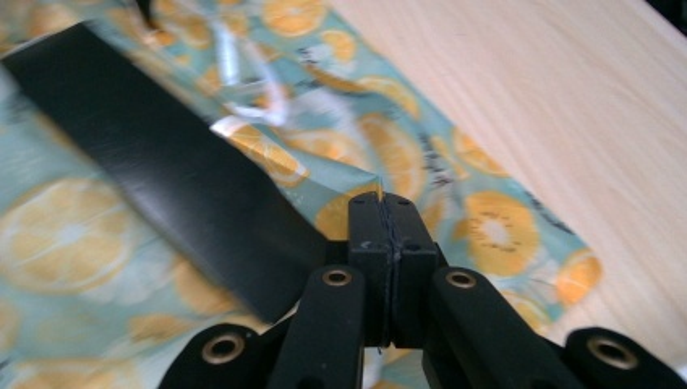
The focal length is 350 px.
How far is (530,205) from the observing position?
8.06 inches

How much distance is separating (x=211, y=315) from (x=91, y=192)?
77 millimetres

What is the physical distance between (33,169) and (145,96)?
0.057 metres

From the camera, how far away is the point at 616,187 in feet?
0.757

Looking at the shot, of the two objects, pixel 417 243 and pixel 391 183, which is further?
pixel 391 183

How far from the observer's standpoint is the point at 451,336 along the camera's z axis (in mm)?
61

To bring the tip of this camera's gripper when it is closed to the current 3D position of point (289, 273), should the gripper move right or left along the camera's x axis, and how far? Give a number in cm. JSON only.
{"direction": "left", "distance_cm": 2.9}

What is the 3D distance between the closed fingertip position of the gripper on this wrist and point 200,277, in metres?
0.087

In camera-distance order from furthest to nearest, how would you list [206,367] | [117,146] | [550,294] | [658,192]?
1. [658,192]
2. [550,294]
3. [117,146]
4. [206,367]

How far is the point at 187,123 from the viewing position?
167mm

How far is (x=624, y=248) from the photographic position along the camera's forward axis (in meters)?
0.210

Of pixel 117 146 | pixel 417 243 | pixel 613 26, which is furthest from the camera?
pixel 613 26

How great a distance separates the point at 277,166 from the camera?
167mm

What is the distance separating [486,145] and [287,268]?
0.168 m

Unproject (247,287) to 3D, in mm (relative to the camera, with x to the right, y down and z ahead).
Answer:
(-36, 35, 132)

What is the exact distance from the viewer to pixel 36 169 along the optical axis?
154 millimetres

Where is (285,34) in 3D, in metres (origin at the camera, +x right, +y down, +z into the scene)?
(-0.042, -0.117, 0.257)

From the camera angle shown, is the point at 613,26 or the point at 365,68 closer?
the point at 365,68

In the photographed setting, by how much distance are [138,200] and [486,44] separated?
0.276 meters

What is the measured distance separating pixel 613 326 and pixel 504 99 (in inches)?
6.29

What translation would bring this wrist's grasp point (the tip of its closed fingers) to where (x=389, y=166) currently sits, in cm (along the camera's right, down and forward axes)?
(1.8, -2.3, 8.8)

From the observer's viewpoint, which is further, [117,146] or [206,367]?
[117,146]

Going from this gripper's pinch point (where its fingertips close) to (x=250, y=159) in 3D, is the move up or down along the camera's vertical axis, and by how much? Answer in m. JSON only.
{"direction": "up", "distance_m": 0.023}

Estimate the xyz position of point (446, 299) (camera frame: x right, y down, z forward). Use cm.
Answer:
(1.9, 1.9, 6.5)

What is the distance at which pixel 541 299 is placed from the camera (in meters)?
0.184

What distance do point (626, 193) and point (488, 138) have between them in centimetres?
9.5

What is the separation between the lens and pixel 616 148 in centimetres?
24.7
